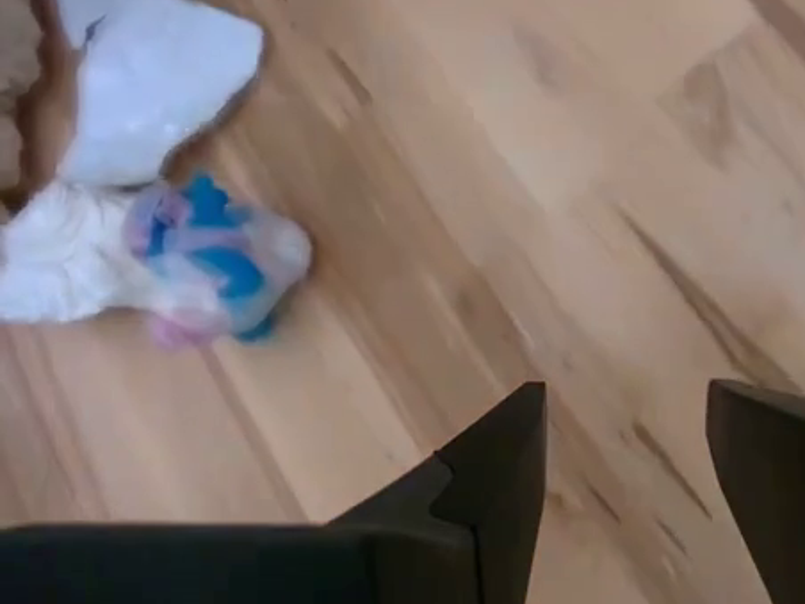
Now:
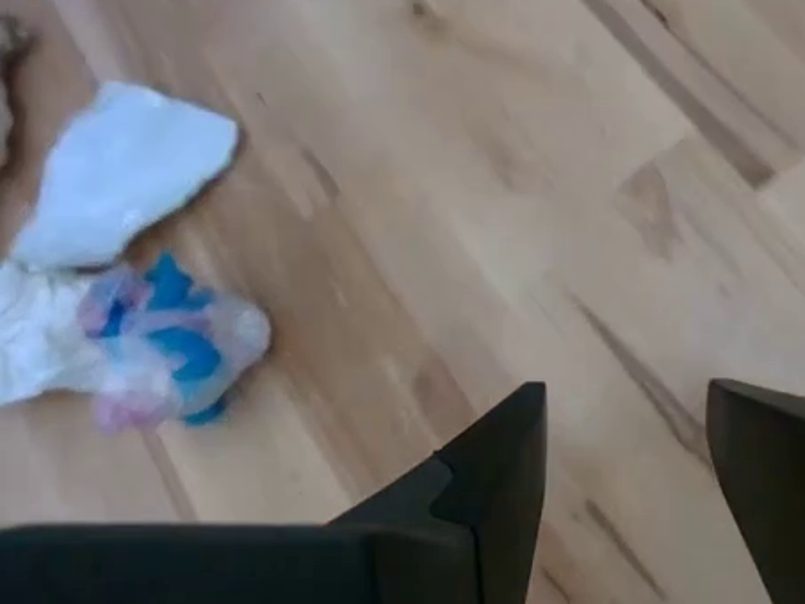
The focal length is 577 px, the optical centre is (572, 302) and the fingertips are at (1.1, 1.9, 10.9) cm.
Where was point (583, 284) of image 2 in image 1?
[630, 192]
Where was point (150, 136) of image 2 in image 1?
[175, 44]
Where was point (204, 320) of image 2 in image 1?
[244, 238]
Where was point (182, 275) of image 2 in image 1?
[218, 192]
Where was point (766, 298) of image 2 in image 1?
out of view
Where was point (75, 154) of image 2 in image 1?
[108, 67]
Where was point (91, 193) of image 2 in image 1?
[128, 108]
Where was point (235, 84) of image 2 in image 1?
out of view
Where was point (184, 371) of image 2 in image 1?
[229, 289]
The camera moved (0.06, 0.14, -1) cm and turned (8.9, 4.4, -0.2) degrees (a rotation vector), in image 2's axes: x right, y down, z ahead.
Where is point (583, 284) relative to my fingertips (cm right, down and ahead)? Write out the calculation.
Same point in image 1: (630, 192)
Lens distortion: small
With the camera's turn undone = (630, 192) rotated by (-8.9, -4.4, 0.2) degrees = (585, 283)
Shift in x = 585 - 583 = 2 px, too small to triangulate
Depth by eye ≈ 19.7 cm
Right of the camera = (x - centre x) · depth / focal length = (583 - 572) · 19.7 / 577 = 0.4 cm
Down from the camera = (y - centre y) · depth / focal length = (284 - 302) · 19.7 / 577 = -0.6 cm
Offset = (right, down, depth) - fingertips = (0.4, -0.6, 19.7) - (1.1, 1.9, 10.9) = (-0.7, -2.5, 8.8) cm
Would closing now pinch that exact spot? no
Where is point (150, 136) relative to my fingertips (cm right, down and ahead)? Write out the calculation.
Same point in image 1: (175, 44)
Lens distortion: small
With the camera's turn undone = (175, 44) rotated by (-8.9, -4.4, 0.2) degrees = (132, 133)
Shift in x = 132 - 150 = -18 px
Pixels from centre = 132 - 572 = -440 px
Depth = (focal length · move right - pixels from centre · move ahead) / shift = (577 · 0.06 - (-440) · (-1)) / (-18) = (34.62 - 440) / (-18) = -405.38 / (-18) = 22.5 cm
Right of the camera ≈ -16.7 cm
Down from the camera ≈ -6.6 cm
Offset = (right, down, depth) - fingertips = (-16.7, -6.6, 22.5) - (1.1, 1.9, 10.9) = (-17.8, -8.5, 11.6) cm
Would closing now pinch that exact spot? no
